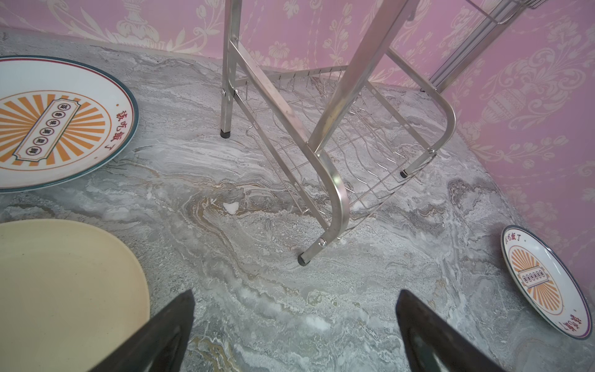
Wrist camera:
> How much should the claw move across and up or down to aim at the chrome dish rack seen at x=325, y=136? (Unit: cm) Tell me briefly.
Jog 2.5cm to the right and 4.2cm up.
> distance left right from fingers to the cream plate seen at x=75, y=291? (Unit: cm) Tell me briefly.
Close to 21.0cm to the left.
> Distance from the jaw tips to the cream plate seen at x=75, y=291 along the approach axis? (Unit: cm) Tell me briefly.
Roughly 7.1cm.
